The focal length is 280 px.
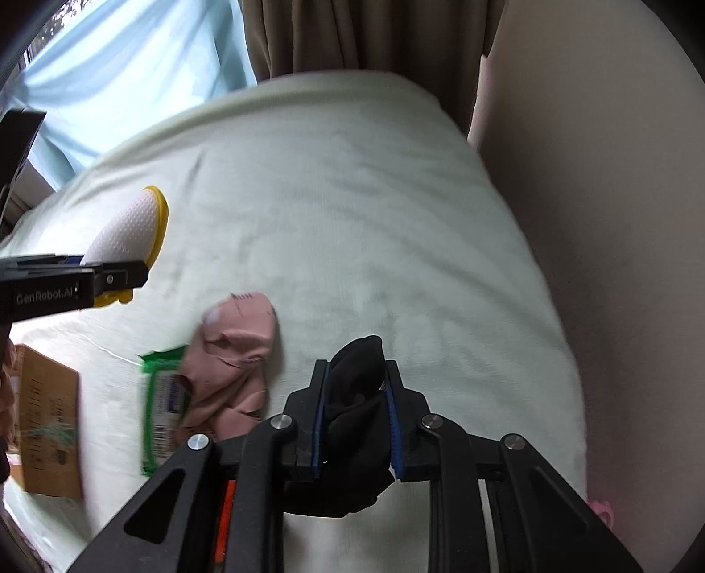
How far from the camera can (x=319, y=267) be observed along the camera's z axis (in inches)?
9.27

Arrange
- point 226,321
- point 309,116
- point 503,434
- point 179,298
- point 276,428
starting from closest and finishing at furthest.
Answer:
1. point 276,428
2. point 503,434
3. point 226,321
4. point 179,298
5. point 309,116

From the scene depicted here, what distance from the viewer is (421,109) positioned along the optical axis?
1.208ft

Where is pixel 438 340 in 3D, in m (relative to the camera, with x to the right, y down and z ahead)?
(0.065, 0.041, 0.197)

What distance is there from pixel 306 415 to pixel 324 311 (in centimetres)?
13.7

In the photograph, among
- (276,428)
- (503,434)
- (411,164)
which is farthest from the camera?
(411,164)

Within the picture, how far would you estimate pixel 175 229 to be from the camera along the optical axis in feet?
0.911

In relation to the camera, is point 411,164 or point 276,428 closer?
point 276,428

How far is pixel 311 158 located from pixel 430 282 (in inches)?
8.42

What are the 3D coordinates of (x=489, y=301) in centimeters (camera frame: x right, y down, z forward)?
(11.4, 1.1, 20.9)

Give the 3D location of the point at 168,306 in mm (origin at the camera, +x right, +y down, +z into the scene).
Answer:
(-183, 17, 229)

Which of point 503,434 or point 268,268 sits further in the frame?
point 268,268

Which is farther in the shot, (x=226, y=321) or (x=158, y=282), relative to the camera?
(x=158, y=282)

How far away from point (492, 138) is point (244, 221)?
539 millimetres

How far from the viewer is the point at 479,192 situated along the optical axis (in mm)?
271

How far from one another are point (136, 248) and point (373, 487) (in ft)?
0.521

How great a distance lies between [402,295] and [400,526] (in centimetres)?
17.8

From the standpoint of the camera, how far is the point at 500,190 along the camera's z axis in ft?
1.650

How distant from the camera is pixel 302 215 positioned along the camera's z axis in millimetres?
267

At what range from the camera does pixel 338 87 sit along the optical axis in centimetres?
38.6

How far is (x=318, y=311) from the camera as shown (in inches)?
8.51

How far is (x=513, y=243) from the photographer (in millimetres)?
236

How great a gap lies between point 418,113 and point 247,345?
406 mm
